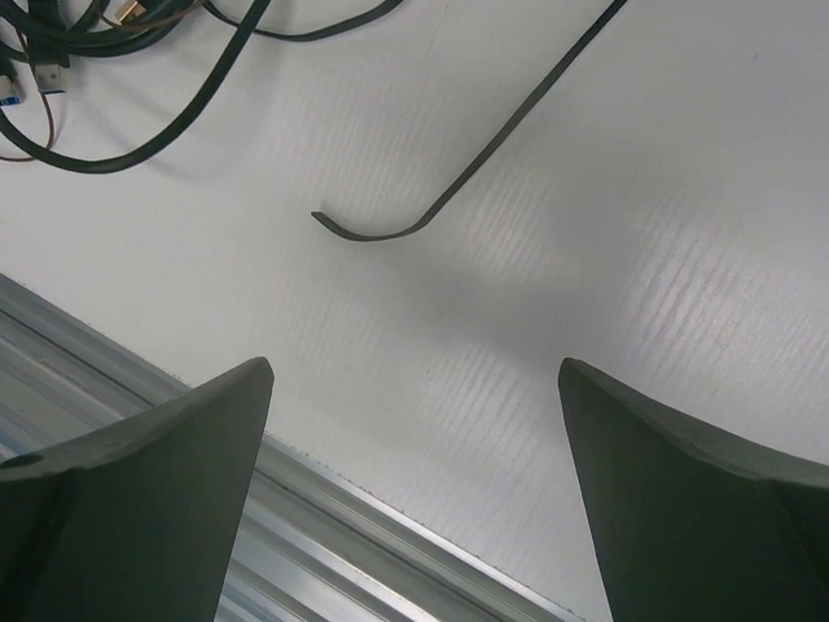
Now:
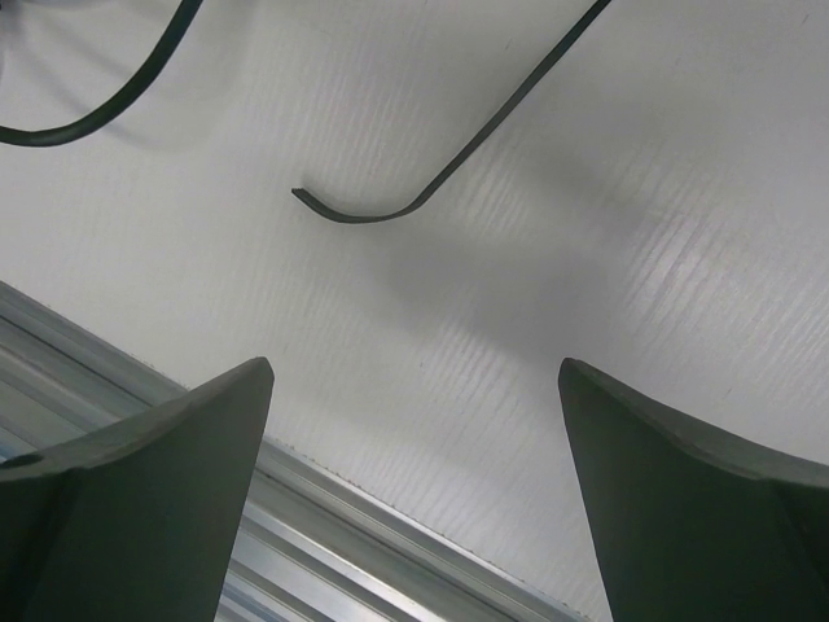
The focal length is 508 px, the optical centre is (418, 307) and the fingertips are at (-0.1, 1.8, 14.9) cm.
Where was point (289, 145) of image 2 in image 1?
[309, 175]
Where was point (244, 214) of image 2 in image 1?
[268, 236]
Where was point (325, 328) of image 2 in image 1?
[340, 339]
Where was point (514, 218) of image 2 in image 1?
[510, 235]
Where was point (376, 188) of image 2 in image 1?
[386, 210]
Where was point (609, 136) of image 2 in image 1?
[595, 161]
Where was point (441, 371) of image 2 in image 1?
[446, 377]
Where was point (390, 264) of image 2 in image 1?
[400, 279]
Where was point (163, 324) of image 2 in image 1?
[192, 337]
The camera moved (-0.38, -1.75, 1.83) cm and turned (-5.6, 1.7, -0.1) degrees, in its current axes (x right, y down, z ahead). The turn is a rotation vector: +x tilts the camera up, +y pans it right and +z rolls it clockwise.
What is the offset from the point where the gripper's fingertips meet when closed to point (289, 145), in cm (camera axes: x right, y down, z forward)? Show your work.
Same point in image 1: (309, 175)
Lens distortion: small
Corrected for the turn = (309, 175) rotated by (5.6, -1.7, 0.1) degrees = (290, 119)
Shift in y = 119 - 145 = -26 px
Pixels from centre = 119 - 307 = -188 px
Depth = (focal length * move down - pixels from centre * move ahead) / shift = (508 * (-1.75) - (-188) * 1.83) / (-26) = (-889 - (-344.04)) / (-26) = -544.96 / (-26) = 21.0 cm
Right of the camera = (x - centre x) * depth / focal length = (289 - 418) * 21.0 / 508 = -5.3 cm
Down from the camera = (y - centre y) * depth / focal length = (145 - 307) * 21.0 / 508 = -6.7 cm
From the fingertips = (right, down, depth) - fingertips = (-5.3, -6.7, 21.0) - (-0.1, 1.8, 14.9) = (-5.2, -8.5, 6.1) cm
Would closing now pinch that exact spot? no
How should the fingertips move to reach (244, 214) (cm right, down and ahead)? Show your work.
Same point in image 1: (268, 236)
Lens distortion: small
Corrected for the turn = (268, 236) rotated by (5.6, -1.7, 0.1) degrees = (249, 183)
Shift in y = 183 - 214 = -31 px
Pixels from centre = 183 - 307 = -124 px
Depth = (focal length * move down - pixels from centre * move ahead) / shift = (508 * (-1.75) - (-124) * 1.83) / (-31) = (-889 - (-226.92)) / (-31) = -662.08 / (-31) = 21.4 cm
Right of the camera = (x - centre x) * depth / focal length = (244 - 418) * 21.4 / 508 = -7.3 cm
Down from the camera = (y - centre y) * depth / focal length = (214 - 307) * 21.4 / 508 = -3.9 cm
From the fingertips = (right, down, depth) - fingertips = (-7.3, -3.9, 21.4) - (-0.1, 1.8, 14.9) = (-7.2, -5.7, 6.5) cm
Would closing now pinch that exact spot? no
